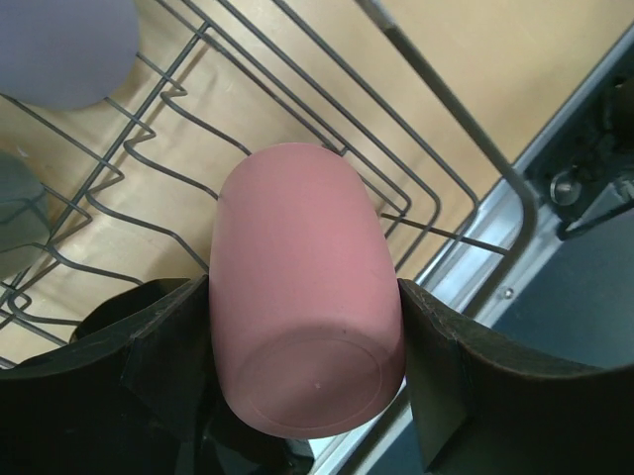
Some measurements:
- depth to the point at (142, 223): 9.8 inches
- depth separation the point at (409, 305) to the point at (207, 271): 5.7 inches
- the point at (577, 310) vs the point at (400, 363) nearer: The point at (400, 363)
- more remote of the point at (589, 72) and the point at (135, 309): The point at (589, 72)
